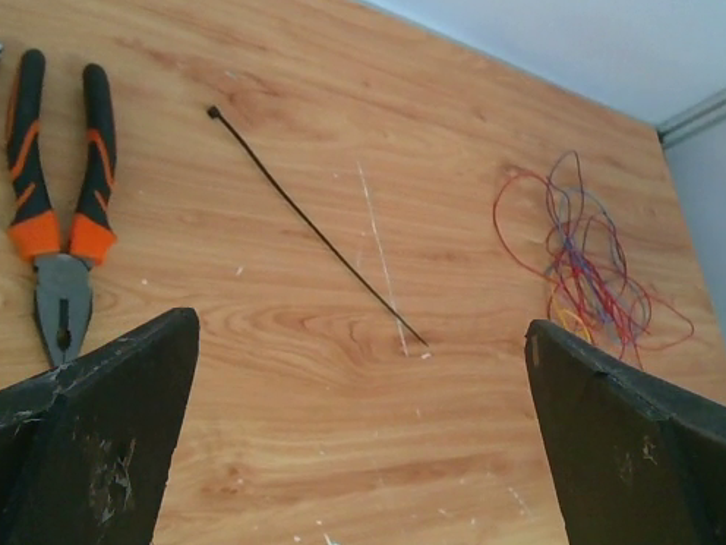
Q: Check whether the surface at x=450, y=500 lies at a greater depth than the surface at x=722, y=479.
A: yes
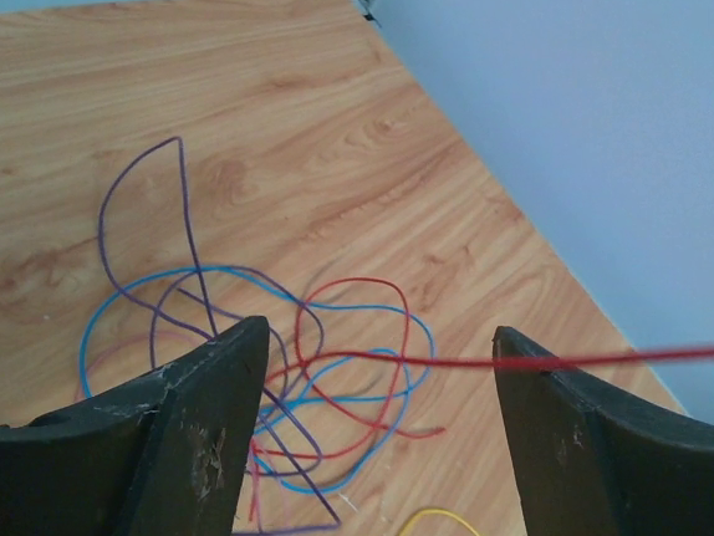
Q: Check whether the surface at x=180, y=383 lies at a greater depth than the surface at x=677, y=425.
A: yes
